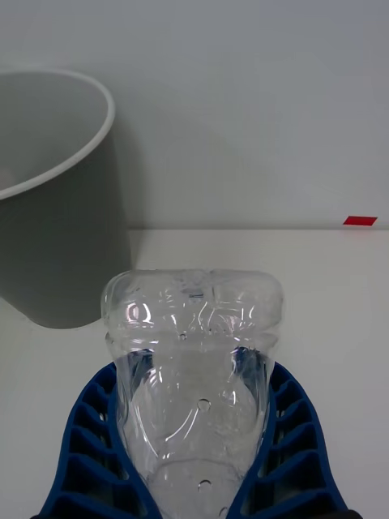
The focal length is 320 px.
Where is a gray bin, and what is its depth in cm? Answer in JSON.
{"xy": [57, 234], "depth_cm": 26.2}
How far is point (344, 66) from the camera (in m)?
0.31
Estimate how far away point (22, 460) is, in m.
0.31
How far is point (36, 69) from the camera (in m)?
0.32
